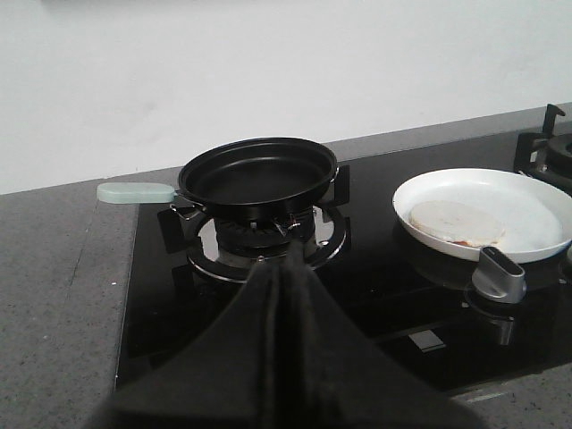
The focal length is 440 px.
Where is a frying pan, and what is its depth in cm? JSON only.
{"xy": [255, 179], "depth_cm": 50.8}
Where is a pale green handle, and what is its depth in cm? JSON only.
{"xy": [116, 192], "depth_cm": 37.3}
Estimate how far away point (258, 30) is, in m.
0.660
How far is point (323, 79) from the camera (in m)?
0.719
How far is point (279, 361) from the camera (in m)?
0.086
